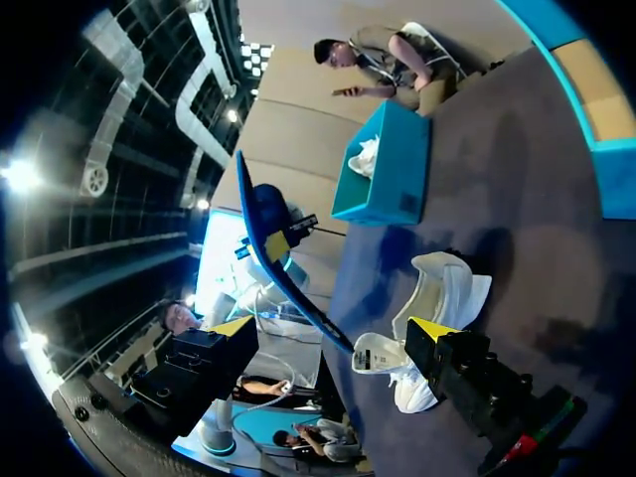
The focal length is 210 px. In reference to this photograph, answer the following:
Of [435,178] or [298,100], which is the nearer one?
[435,178]

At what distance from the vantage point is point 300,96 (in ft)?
6.748

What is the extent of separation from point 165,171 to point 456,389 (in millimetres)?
5503

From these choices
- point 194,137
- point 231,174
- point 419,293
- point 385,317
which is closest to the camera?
point 419,293

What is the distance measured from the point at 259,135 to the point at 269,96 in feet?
1.824

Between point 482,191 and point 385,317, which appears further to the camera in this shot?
point 385,317

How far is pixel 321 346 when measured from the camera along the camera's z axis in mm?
1024

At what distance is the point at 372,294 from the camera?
0.631m

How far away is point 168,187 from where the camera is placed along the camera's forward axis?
380.1cm

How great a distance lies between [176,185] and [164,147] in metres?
1.160

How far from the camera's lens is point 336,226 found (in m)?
2.172

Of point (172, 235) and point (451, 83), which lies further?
point (172, 235)

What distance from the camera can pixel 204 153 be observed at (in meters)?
4.641

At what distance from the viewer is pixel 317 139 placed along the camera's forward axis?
222.4 cm

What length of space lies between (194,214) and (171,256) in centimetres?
142.1

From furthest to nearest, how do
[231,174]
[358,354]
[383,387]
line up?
[231,174] → [383,387] → [358,354]

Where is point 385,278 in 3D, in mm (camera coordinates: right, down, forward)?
(149, 97, 575)

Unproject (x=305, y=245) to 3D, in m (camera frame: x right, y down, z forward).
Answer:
(-0.267, 0.016, 2.068)

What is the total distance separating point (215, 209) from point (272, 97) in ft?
4.963

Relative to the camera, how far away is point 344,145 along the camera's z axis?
2298mm

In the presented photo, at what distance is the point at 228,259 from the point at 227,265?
0.057m

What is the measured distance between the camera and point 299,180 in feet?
7.205

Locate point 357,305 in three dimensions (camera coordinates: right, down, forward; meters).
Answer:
(0.088, 0.218, 0.721)
